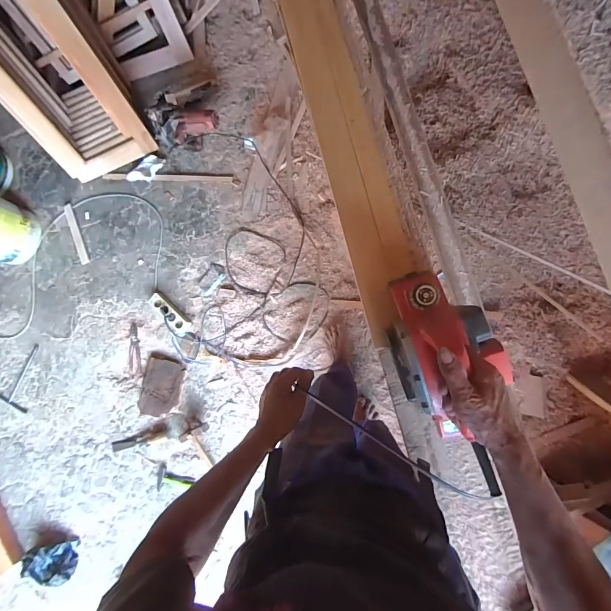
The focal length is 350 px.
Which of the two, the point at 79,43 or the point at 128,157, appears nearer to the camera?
the point at 79,43

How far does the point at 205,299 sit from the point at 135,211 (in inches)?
20.77

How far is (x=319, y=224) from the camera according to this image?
1.380 meters

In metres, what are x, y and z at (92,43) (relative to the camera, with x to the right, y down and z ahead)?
(-0.882, -1.084, 1.441)

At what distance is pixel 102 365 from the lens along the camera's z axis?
148.0 centimetres

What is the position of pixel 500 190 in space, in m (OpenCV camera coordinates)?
(0.582, -0.343, 1.041)

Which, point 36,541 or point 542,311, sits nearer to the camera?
point 542,311

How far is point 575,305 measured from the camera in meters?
1.056

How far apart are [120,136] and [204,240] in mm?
593

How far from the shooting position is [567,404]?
3.550 ft

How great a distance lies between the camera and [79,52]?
1255 mm

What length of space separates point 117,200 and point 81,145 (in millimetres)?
276

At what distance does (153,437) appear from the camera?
1.404 metres

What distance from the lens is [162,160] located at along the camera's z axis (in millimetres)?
1538

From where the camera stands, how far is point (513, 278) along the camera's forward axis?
1.098m

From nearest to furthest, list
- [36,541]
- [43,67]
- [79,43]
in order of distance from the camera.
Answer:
[79,43], [36,541], [43,67]

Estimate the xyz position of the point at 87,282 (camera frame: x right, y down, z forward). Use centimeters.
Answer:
(-95.8, -10.1, 153.0)

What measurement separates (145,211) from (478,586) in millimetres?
1632

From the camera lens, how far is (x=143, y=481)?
140.8cm

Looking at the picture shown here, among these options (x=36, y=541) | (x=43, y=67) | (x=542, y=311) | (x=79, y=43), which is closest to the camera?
(x=542, y=311)

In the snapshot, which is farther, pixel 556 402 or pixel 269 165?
pixel 269 165

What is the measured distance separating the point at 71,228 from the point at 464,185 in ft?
5.356

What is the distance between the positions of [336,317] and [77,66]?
1317 millimetres
